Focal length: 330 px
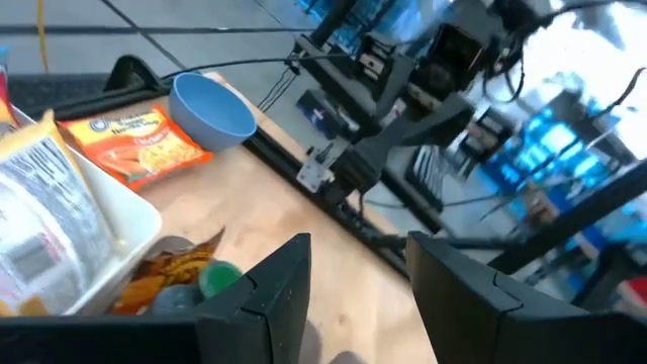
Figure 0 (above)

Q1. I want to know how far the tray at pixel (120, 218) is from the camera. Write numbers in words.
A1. thirty-two centimetres

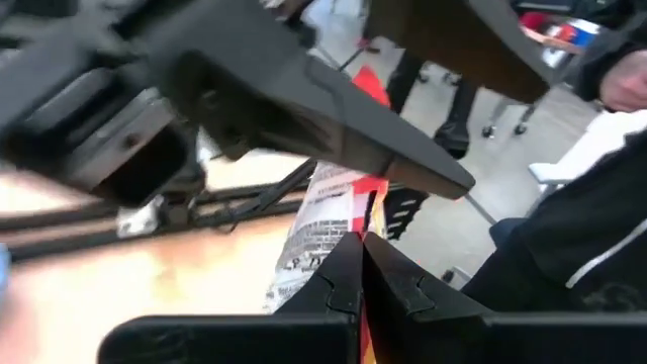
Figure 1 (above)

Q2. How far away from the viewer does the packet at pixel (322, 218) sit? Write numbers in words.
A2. eleven centimetres

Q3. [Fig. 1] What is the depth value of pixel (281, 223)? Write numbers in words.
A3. sixty-three centimetres

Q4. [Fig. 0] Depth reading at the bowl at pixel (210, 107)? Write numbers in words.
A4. fifty-nine centimetres

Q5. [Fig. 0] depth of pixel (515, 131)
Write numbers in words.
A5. thirty-two centimetres

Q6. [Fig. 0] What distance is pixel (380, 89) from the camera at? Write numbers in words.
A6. thirty-five centimetres

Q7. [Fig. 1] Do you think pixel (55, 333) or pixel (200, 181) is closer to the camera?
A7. pixel (55, 333)

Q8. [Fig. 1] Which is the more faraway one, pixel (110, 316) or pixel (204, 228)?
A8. pixel (204, 228)

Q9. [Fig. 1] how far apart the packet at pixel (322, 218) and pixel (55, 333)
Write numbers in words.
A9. forty-six centimetres

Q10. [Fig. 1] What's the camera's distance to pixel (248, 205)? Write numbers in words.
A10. sixty centimetres

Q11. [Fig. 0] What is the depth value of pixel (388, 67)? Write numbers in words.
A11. thirty-four centimetres

